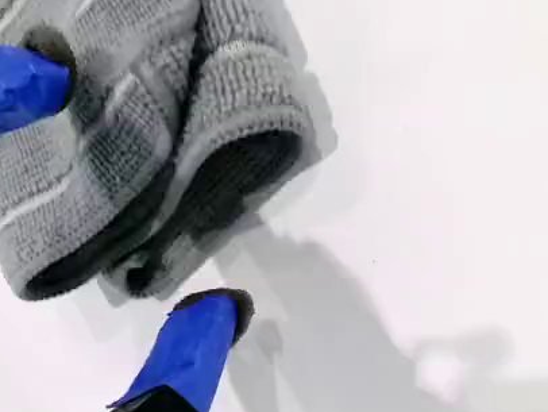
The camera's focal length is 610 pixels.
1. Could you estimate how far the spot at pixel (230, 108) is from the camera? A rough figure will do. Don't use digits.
one hundred thirty millimetres
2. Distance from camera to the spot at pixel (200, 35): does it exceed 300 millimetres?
no
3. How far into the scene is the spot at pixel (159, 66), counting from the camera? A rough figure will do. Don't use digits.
one hundred thirty-four millimetres
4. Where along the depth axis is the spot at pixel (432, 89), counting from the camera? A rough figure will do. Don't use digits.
one hundred twenty-four millimetres
